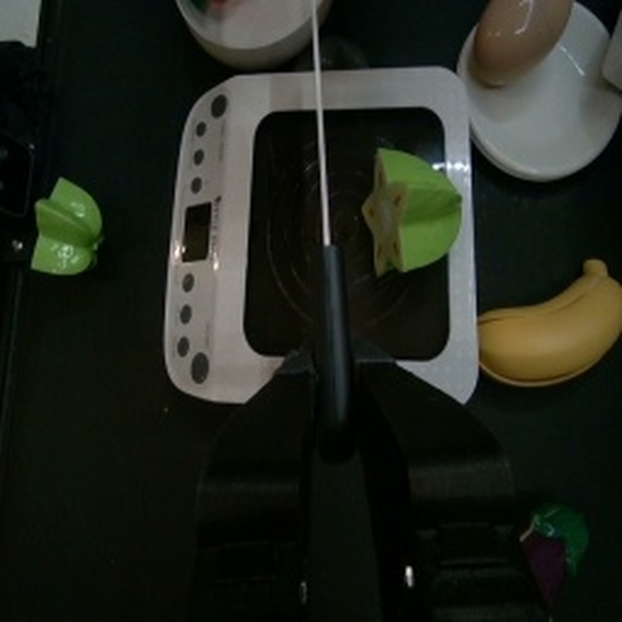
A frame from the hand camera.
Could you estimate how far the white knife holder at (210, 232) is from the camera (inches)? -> 9.0 inches.
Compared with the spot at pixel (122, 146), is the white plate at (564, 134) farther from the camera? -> No.
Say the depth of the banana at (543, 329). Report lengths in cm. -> 20.1 centimeters.
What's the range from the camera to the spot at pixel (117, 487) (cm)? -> 23.3 centimeters.
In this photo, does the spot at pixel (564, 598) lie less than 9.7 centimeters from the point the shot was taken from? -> No.
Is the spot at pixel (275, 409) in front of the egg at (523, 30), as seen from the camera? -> Yes.
